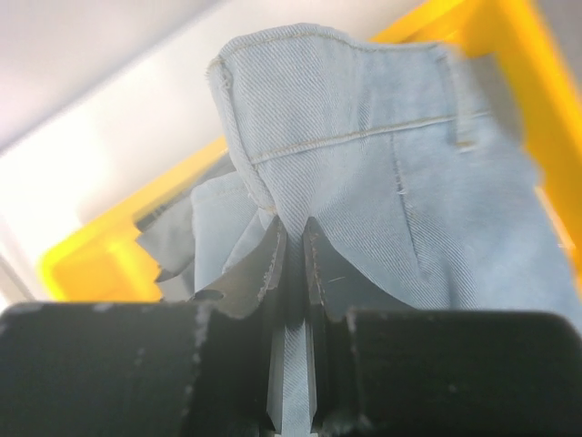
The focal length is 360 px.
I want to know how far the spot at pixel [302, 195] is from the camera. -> Around 0.122 m
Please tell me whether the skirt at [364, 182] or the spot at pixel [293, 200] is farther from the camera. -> The skirt at [364, 182]
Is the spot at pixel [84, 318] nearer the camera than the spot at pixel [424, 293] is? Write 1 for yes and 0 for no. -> 1
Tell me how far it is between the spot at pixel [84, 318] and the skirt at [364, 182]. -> Around 0.125 m
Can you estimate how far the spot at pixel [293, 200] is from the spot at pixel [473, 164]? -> Around 0.108 m
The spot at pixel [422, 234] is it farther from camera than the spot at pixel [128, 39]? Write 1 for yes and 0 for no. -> 0
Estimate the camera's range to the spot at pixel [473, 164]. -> Around 0.178 m
